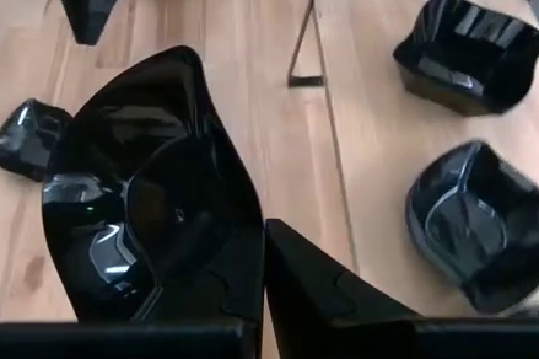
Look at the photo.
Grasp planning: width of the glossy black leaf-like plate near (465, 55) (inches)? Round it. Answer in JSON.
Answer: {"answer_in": 3}
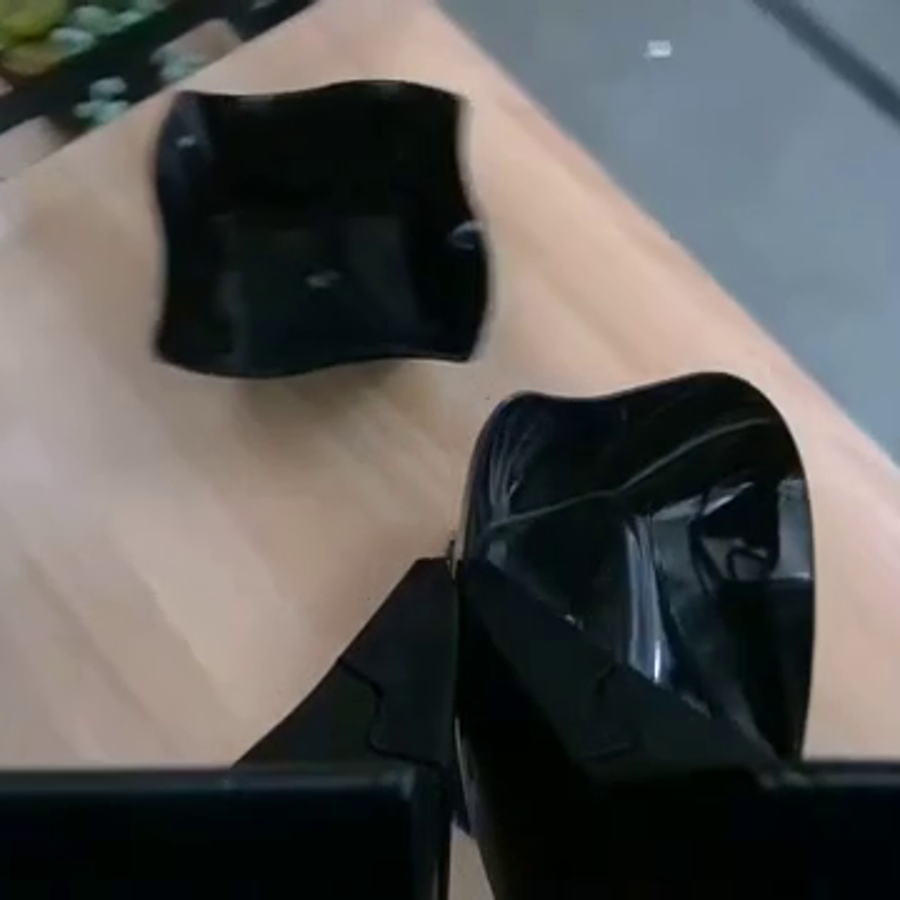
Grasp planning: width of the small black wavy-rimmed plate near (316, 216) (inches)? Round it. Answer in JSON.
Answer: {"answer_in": 3}
